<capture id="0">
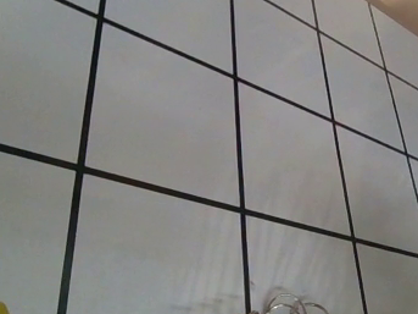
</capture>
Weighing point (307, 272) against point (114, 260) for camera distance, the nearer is point (114, 260).
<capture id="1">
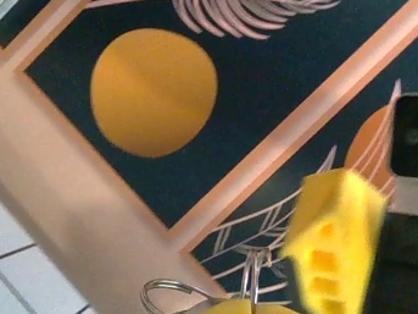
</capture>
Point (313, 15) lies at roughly 63.4 cm from the camera.
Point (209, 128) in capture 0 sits 30.1 cm from the camera.
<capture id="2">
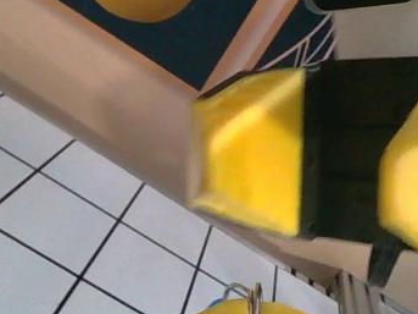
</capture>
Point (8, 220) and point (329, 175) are 35.1 cm apart.
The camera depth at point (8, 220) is 44.7 cm.
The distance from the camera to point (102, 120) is 68.7 cm.
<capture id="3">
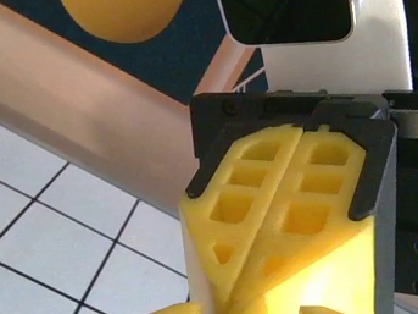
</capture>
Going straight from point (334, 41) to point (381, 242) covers 6.5 cm.
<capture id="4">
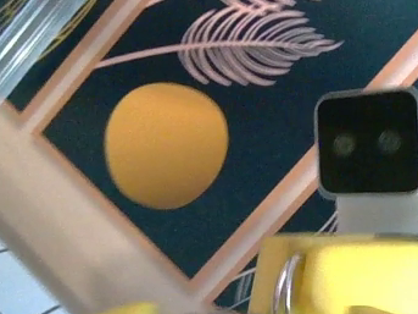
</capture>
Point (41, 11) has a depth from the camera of 70.1 cm.
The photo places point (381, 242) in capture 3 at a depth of 11.4 cm.
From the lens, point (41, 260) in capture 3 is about 48.3 cm away.
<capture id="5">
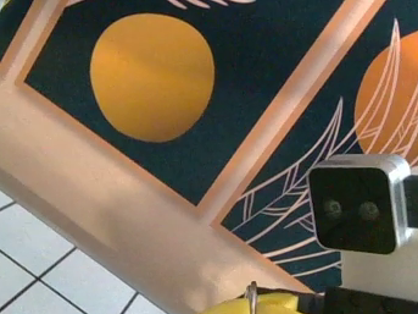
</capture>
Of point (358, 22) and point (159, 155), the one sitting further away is point (159, 155).
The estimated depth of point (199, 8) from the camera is 64.1 cm.
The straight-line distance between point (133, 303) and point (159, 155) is 20.3 cm.
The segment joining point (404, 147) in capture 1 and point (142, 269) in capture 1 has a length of 51.7 cm.
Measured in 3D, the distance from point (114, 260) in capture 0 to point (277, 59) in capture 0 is 21.7 cm.
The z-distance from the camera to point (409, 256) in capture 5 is 20.5 cm.
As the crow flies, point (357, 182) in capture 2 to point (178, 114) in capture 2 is 50.1 cm.
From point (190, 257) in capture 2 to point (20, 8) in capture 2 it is 39.4 cm.
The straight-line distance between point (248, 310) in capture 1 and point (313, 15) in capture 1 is 60.4 cm.
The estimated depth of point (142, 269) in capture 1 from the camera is 68.1 cm.
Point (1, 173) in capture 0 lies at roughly 21.6 cm from the camera.
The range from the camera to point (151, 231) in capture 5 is 72.0 cm.
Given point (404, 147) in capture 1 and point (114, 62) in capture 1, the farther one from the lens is point (114, 62) in capture 1.
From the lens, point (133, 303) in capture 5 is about 61.8 cm away.
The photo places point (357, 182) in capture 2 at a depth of 17.8 cm.
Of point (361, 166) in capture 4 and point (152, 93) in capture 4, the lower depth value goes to point (361, 166) in capture 4.
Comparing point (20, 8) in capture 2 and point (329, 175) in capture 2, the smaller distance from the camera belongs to point (329, 175) in capture 2.
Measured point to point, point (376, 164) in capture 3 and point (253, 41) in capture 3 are 6.1 cm apart.
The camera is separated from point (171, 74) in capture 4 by 68.4 cm.
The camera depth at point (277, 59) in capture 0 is 37.7 cm.
